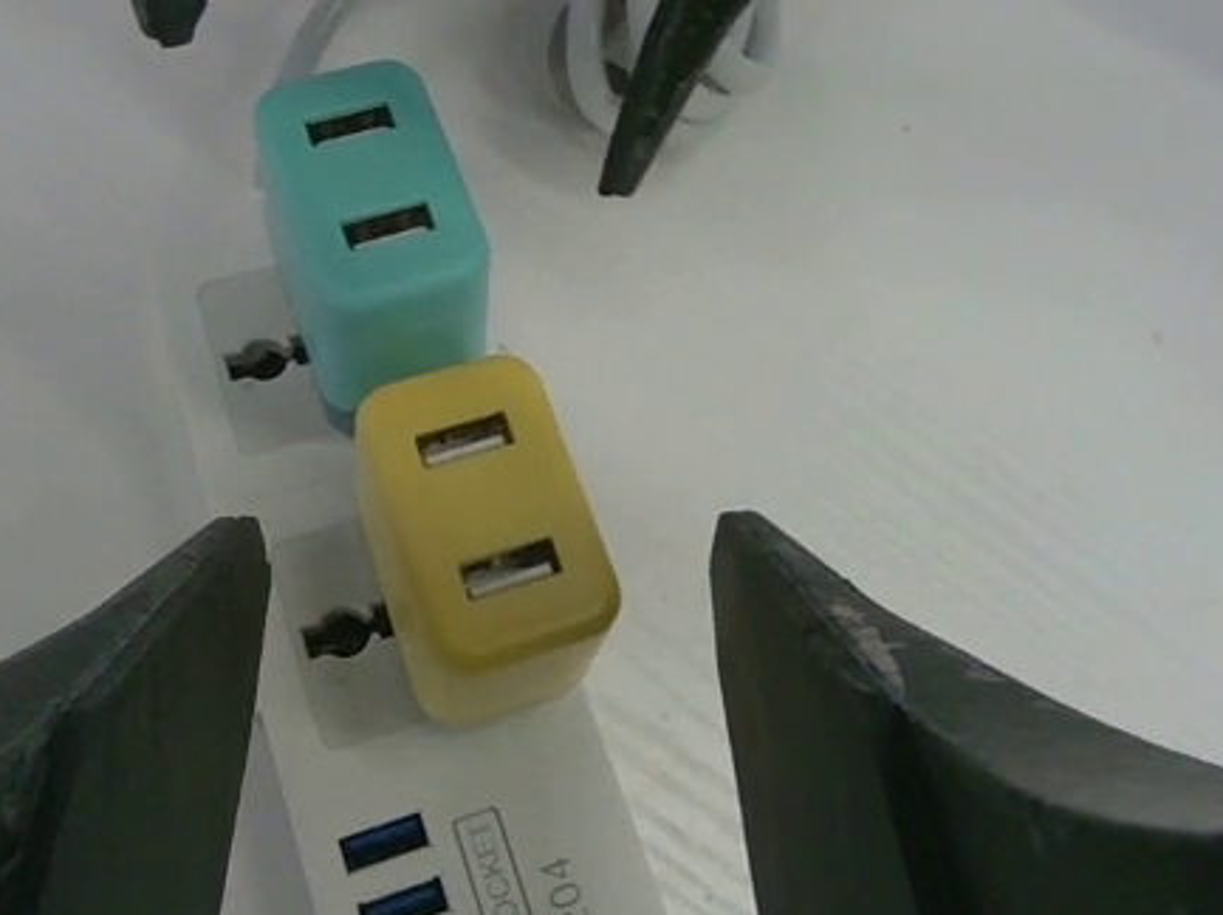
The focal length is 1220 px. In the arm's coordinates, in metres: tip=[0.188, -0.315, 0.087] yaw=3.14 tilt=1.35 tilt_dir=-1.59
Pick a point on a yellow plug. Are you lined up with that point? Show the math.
Yellow plug: pixel (498, 580)
Going straight down, the gripper lands at: (488, 546)
Gap right in the picture ≈ 0.002 m
Gap up in the picture ≈ -0.003 m
Picture right, in the arm's axes = (cos(yaw), sin(yaw)) = (cos(3.14), sin(3.14)) = (-1.000, 0.002)
Picture up, in the arm's axes = (-sin(yaw), cos(yaw)) = (-0.002, -1.000)
Move = gap right * picture right + gap up * picture up = 0.002 * (-1.000, 0.002) + (-0.003) * (-0.002, -1.000) = (-0.002, 0.003) m
Target = tip + move = (0.188, -0.315) + (-0.002, 0.003) = (0.186, -0.312) m
Distance to move = sqrt((-0.002)^2 + 0.003^2) = 0.004 m
Lined up (within 0.02 m)? 0.004 < 0.02, so yes
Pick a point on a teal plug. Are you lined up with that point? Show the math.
Teal plug: pixel (374, 216)
Going straight down, the gripper lands at: (488, 546)
Gap right in the picture ≈ -0.015 m
Gap up in the picture ≈ 0.047 m
Picture right, in the arm's axes = (cos(yaw), sin(yaw)) = (cos(3.14), sin(3.14)) = (-1.000, 0.002)
Picture up, in the arm's axes = (-sin(yaw), cos(yaw)) = (-0.002, -1.000)
Move = gap right * picture right + gap up * picture up = -0.015 * (-1.000, 0.002) + 0.047 * (-0.002, -1.000) = (0.015, -0.047) m
Target = tip + move = (0.188, -0.315) + (0.015, -0.047) = (0.203, -0.362) m
Distance to move = sqrt(0.015^2 + (-0.047)^2) = 0.049 m
Lined up (within 0.02 m)? 0.049 >= 0.02, so no
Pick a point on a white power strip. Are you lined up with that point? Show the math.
White power strip: pixel (464, 834)
Going straight down, the gripper lands at: (488, 546)
Gap right in the picture ≈ -0.001 m
Gap up in the picture ≈ -0.028 m
Picture right, in the arm's axes = (cos(yaw), sin(yaw)) = (cos(3.14), sin(3.14)) = (-1.000, 0.002)
Picture up, in the arm's axes = (-sin(yaw), cos(yaw)) = (-0.002, -1.000)
Move = gap right * picture right + gap up * picture up = -0.001 * (-1.000, 0.002) + (-0.028) * (-0.002, -1.000) = (0.001, 0.028) m
Target = tip + move = (0.188, -0.315) + (0.001, 0.028) = (0.189, -0.287) m
Distance to move = sqrt(0.001^2 + 0.028^2) = 0.028 m
Lined up (within 0.02 m)? 0.028 >= 0.02, so no
